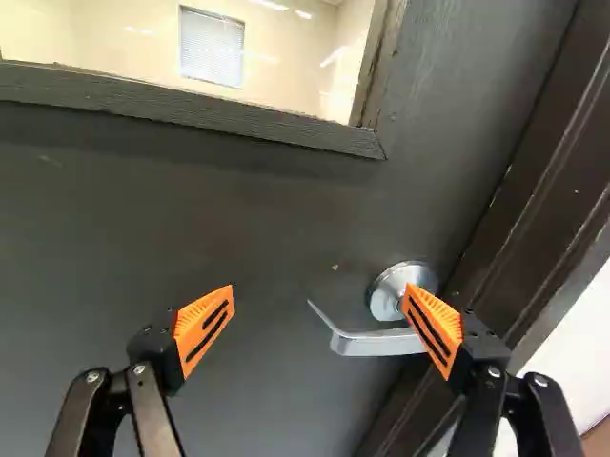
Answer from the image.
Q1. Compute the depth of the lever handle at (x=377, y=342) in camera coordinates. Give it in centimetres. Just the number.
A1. 19.9

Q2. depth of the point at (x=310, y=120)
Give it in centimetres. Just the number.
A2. 16.5

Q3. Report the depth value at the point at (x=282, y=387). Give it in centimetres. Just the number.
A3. 31.0

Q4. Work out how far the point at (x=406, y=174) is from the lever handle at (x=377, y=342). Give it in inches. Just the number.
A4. 6.0

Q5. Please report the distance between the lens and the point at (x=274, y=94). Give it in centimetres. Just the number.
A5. 17.3

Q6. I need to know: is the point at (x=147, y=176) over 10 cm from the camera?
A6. yes

